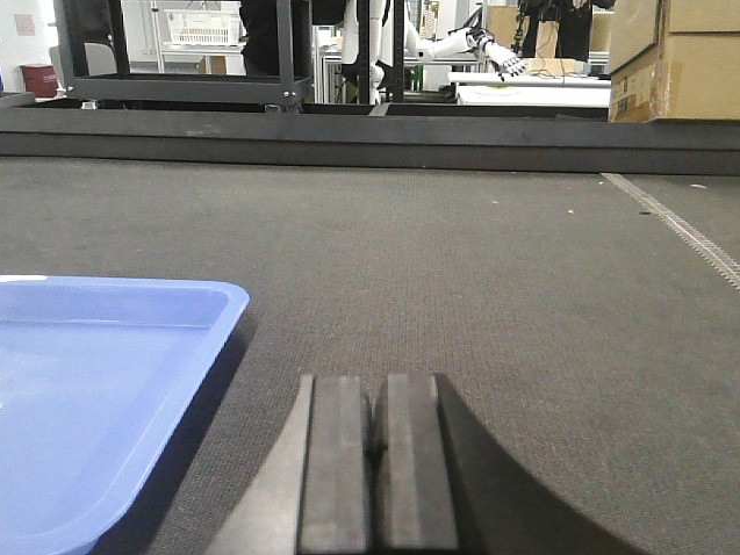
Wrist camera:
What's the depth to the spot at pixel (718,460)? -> 32.3 cm
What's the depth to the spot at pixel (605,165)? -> 91.5 cm
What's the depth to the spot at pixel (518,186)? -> 85.1 cm
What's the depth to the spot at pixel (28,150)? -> 101.2 cm
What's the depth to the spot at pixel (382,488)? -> 8.6 cm
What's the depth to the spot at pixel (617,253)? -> 60.1 cm
